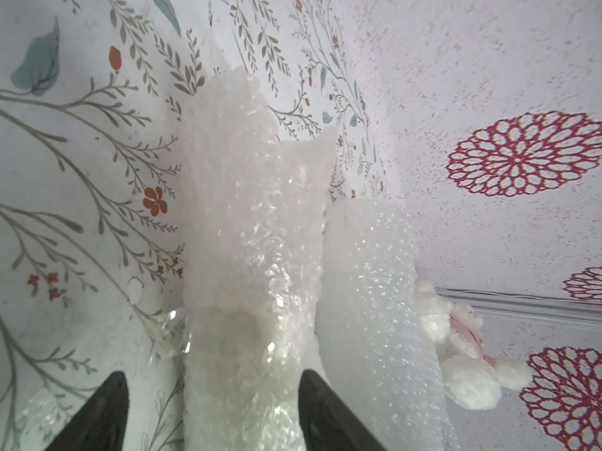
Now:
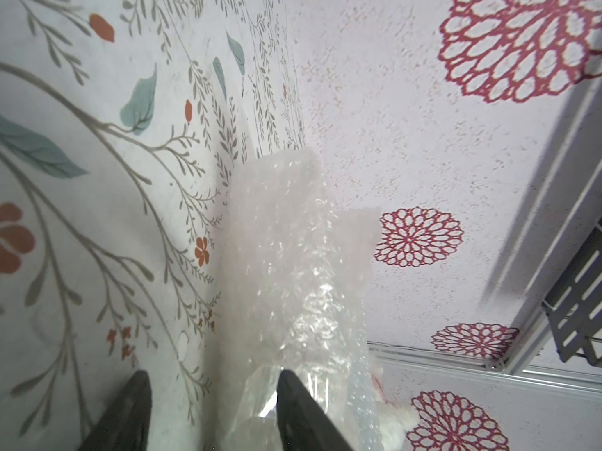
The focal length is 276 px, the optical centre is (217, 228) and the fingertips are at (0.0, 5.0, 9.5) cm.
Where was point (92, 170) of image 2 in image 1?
out of view
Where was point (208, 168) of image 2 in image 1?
[157, 115]
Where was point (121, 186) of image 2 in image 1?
[23, 148]
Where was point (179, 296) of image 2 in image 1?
[123, 245]
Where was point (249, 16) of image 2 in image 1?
out of view
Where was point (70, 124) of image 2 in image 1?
out of view
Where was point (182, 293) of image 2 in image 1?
[128, 242]
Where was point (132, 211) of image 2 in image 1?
[42, 170]
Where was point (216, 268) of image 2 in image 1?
[180, 216]
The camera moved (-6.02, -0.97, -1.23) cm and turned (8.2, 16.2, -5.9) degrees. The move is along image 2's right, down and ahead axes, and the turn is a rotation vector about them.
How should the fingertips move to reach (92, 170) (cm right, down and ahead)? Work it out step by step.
Match in image 1: out of view, so can't triangulate
Depth ≈ 8.2 cm
Right of the camera = (x - centre x) * depth / focal length = (92 - 217) * 8.2 / 276 = -3.7 cm
Down from the camera = (y - centre y) * depth / focal length = (170 - 228) * 8.2 / 276 = -1.7 cm
Offset = (right, down, depth) - fingertips = (-3.7, -1.7, 8.2) - (0.0, 5.0, 9.5) = (-3.7, -6.7, -1.3) cm
Between the fingers? no
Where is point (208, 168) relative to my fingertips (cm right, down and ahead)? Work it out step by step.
Match in image 1: (157, 115)
Lens distortion: small
With the camera's turn undone = (157, 115) rotated by (-8.2, -16.2, 5.9) degrees = (84, 140)
Parallax in x = 84 - 208 = -124 px
Pixels from centre = 84 - 217 = -133 px
Depth = (focal length * move right - pixels from centre * move ahead) / parallax = (276 * (-6.02) - (-133) * (-1.23)) / (-124) = (-1661.52 - 163.59) / (-124) = -1825.11 / (-124) = 14.7 cm
Right of the camera ≈ -0.4 cm
Down from the camera ≈ -3.0 cm
Offset = (right, down, depth) - fingertips = (-0.4, -3.0, 14.7) - (0.0, 5.0, 9.5) = (-0.4, -8.0, 5.2) cm
Between the fingers? no
